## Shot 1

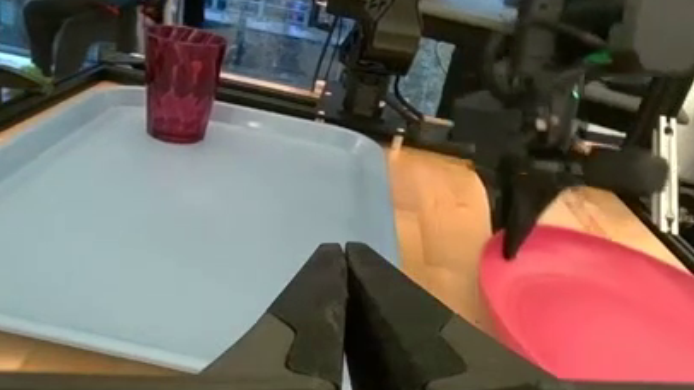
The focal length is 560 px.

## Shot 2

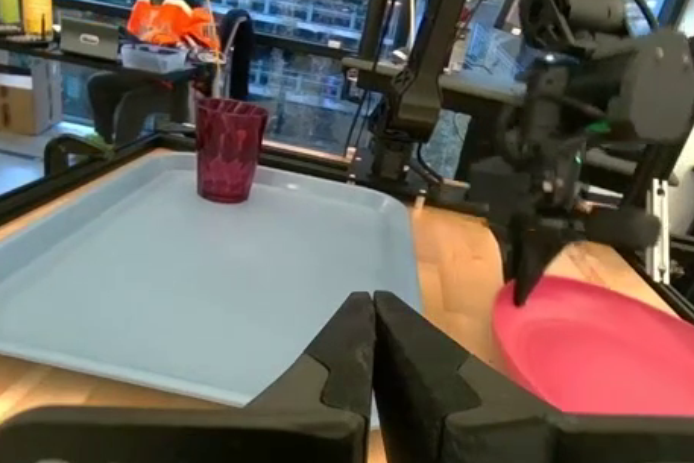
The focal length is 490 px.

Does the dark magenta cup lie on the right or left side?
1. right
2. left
2
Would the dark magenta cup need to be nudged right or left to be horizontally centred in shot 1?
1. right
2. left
1
